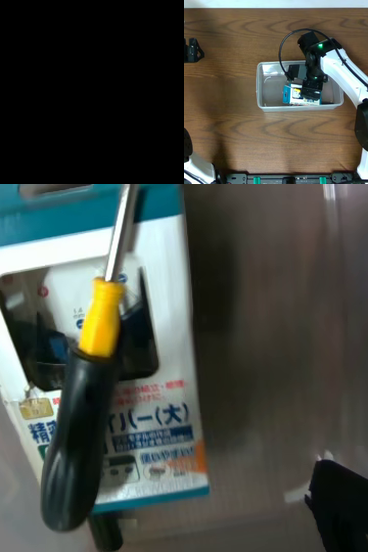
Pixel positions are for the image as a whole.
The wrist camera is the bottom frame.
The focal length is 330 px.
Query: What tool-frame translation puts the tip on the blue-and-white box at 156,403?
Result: 3 mm to the right / 6 mm up / 37 mm forward.
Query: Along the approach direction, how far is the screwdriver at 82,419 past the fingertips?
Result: 23 mm.
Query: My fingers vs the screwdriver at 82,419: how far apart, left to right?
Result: 22 mm to the left.
